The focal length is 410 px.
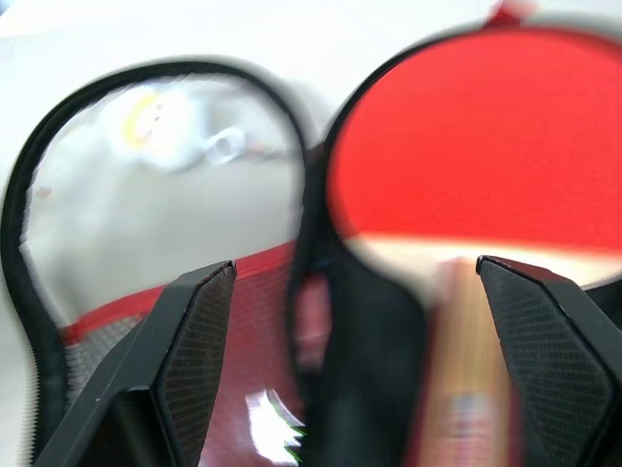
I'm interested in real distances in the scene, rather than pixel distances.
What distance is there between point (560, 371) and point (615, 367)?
0.037ft

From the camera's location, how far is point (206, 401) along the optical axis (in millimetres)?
78

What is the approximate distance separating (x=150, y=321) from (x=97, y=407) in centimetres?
1.7

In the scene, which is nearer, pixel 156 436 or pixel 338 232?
pixel 156 436

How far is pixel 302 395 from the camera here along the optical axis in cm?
16.3

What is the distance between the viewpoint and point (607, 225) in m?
0.16

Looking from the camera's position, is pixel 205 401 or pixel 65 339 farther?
pixel 65 339

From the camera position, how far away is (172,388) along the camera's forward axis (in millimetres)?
64

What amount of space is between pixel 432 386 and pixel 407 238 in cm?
6.4

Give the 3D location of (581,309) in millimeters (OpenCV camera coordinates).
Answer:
(48, 13, 71)

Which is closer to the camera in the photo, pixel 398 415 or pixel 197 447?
pixel 197 447

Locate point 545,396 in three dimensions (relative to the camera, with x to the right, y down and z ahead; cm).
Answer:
(4.4, 3.0, 7.5)

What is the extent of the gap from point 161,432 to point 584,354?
0.222ft

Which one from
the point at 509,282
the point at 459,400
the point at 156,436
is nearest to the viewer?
the point at 156,436

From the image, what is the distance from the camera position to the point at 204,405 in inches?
3.04

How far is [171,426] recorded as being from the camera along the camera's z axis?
63 mm

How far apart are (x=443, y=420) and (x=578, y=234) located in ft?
0.31

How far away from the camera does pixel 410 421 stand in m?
0.15

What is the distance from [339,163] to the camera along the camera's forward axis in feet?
0.68

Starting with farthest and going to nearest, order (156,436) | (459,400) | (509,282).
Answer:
(459,400), (509,282), (156,436)

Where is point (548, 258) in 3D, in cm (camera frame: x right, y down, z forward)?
(9.5, 1.0, 16.3)

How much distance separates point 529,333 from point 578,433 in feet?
0.07

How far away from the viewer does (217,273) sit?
0.305ft
